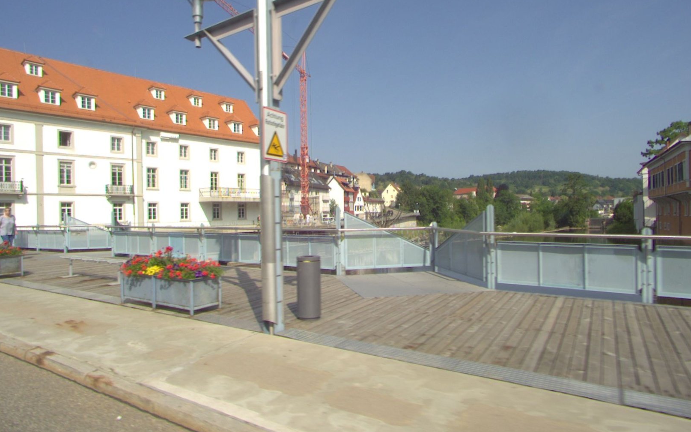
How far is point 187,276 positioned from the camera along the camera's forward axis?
18.9 ft

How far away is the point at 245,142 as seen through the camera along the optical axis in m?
52.5

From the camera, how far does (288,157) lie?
522 cm

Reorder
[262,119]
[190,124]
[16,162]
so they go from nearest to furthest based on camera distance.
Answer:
[262,119] → [16,162] → [190,124]

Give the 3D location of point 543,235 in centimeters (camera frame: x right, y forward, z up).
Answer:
(324, 701, -30)

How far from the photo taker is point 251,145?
2114 inches

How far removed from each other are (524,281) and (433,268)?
263 centimetres

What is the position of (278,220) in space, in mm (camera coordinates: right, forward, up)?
(-8751, 54035, -634)

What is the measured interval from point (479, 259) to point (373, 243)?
2.40m

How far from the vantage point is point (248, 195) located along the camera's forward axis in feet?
175

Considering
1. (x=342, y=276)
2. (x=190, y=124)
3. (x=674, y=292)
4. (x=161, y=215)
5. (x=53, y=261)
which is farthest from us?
(x=190, y=124)

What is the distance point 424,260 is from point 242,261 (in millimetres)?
4665

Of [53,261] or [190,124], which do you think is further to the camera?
[190,124]

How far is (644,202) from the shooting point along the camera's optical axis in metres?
70.4

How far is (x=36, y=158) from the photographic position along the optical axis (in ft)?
119

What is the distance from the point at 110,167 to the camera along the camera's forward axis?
134 ft

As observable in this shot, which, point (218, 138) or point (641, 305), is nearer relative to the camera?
point (641, 305)

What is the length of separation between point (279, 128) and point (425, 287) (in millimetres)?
4302

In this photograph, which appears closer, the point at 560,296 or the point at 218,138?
the point at 560,296

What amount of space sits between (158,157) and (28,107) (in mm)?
12075

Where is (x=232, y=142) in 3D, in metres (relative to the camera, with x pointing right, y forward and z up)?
(-14.03, 51.59, 8.71)

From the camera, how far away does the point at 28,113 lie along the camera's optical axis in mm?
35757

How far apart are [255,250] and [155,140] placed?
129 ft
